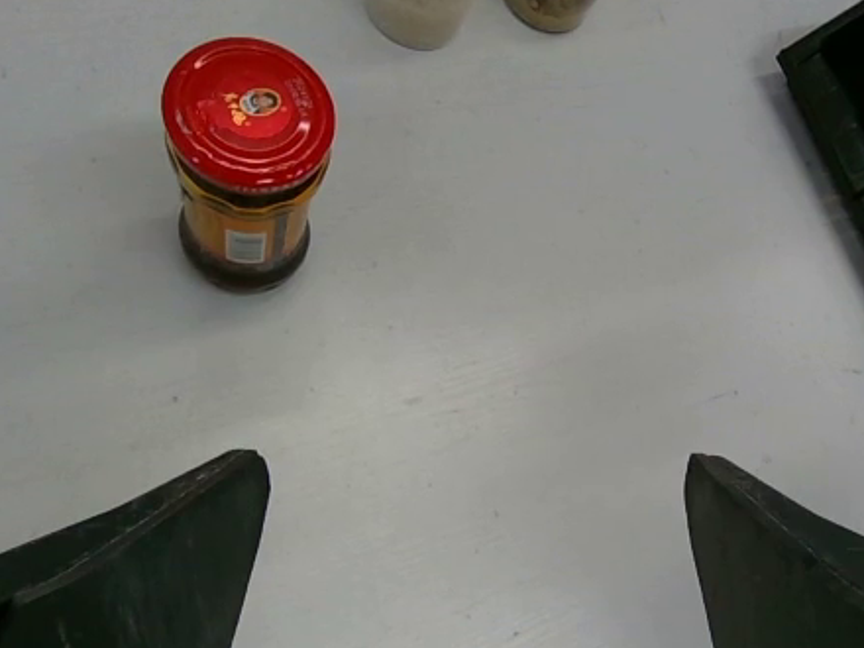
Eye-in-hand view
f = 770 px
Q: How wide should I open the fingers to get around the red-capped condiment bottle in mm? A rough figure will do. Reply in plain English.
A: 62 mm or so.
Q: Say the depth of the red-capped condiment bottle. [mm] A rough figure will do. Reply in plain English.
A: Its depth is about 300 mm.
